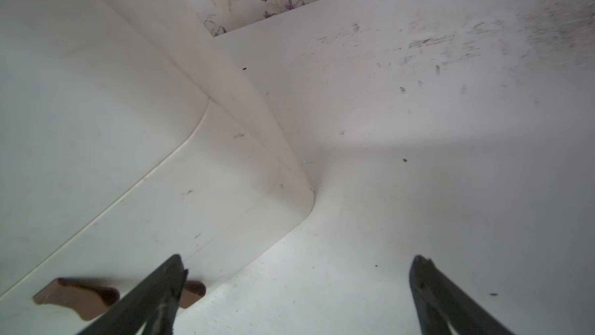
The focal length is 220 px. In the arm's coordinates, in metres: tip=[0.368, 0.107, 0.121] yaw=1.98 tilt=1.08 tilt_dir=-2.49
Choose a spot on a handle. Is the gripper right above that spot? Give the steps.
Handle: pixel (76, 296)
Going straight down, the gripper lands at: (353, 281)
Gap right in the picture ≈ -0.139 m
Gap up in the picture ≈ -0.011 m
Picture right, in the arm's axes = (cos(yaw), sin(yaw)) = (cos(1.98), sin(1.98)) = (-0.398, 0.917)
Picture up, in the arm's axes = (-sin(yaw), cos(yaw)) = (-0.917, -0.398)
Move = gap right · picture right + gap up · picture up = -0.139 · (-0.398, 0.917) + (-0.011) · (-0.917, -0.398) = (0.065, -0.123) m
Target = tip + move = (0.368, 0.107) + (0.065, -0.123) = (0.433, -0.016) m
Distance to move = √(0.065² + (-0.123)²) = 0.139 m
Lined up (within 0.02 m)? 0.139 ≥ 0.02, so no
